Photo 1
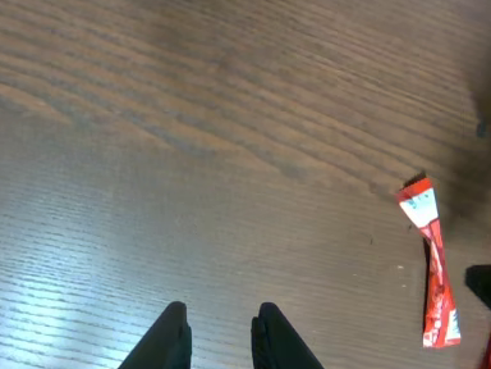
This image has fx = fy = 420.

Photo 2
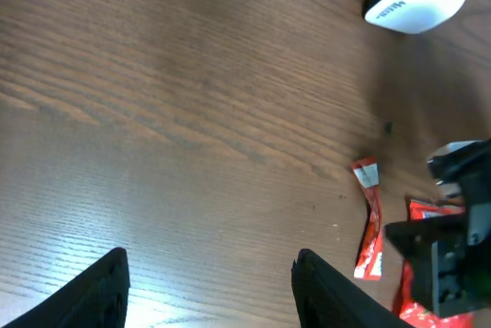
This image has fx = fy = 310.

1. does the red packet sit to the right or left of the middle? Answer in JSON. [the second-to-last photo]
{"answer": "right"}
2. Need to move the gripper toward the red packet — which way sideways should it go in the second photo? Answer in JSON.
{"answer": "right"}
